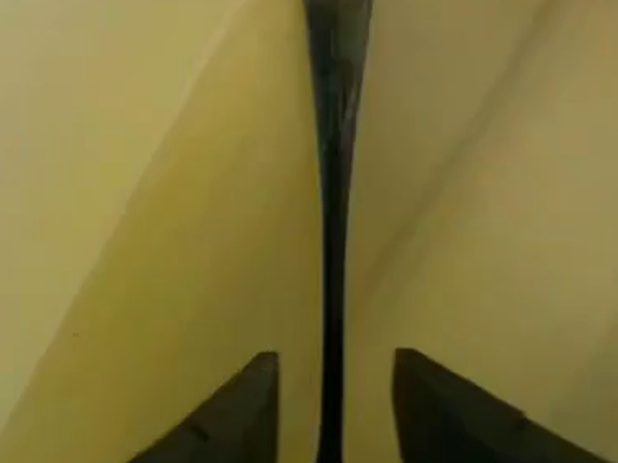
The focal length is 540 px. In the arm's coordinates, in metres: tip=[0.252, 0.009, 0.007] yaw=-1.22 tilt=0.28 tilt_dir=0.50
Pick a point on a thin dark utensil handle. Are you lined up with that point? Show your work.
Thin dark utensil handle: at (332, 224)
Spot straight below the gripper: (333, 349)
Error right in the picture ≈ -0.001 m
Error up in the picture ≈ 0.030 m
Picture right, in the arm's axes = (cos(yaw), sin(yaw)) = (cos(-1.22), sin(-1.22)) = (0.344, -0.939)
Picture up, in the arm's axes = (-sin(yaw), cos(yaw)) = (0.939, 0.344)
Move = error right × picture right + error up × picture up = -0.001 × (0.344, -0.939) + 0.030 × (0.939, 0.344) = (0.028, 0.011) m
New position = tip + move = (0.252, 0.009) + (0.028, 0.011) = (0.280, 0.020) m
Length of the move = √(0.028² + 0.011²) = 0.030 m
Lined up (within 0.02 m)? 0.030 ≥ 0.02, so no
